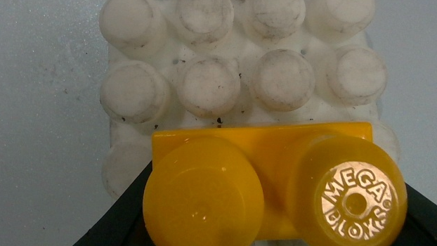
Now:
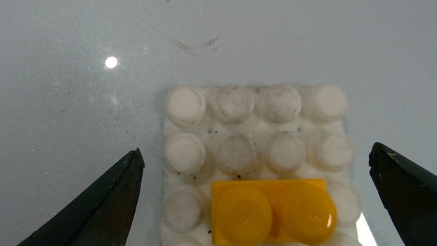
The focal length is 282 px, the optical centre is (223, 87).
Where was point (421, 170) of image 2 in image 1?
on the gripper
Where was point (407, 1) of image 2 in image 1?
out of view
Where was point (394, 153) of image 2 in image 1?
on the gripper
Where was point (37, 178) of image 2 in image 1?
out of view
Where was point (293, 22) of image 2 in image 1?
out of view
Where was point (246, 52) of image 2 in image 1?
out of view
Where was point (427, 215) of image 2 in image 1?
on the gripper
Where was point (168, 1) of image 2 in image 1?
out of view
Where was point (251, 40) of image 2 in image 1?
out of view
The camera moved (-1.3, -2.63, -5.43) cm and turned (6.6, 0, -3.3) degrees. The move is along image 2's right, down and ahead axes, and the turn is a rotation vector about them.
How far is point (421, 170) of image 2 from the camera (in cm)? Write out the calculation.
Same point in image 1: it moves with the camera, so can't triangulate
Depth ≈ 8.3 cm
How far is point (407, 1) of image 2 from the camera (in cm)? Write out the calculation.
Same point in image 1: out of view, so can't triangulate
Depth ≈ 22.7 cm
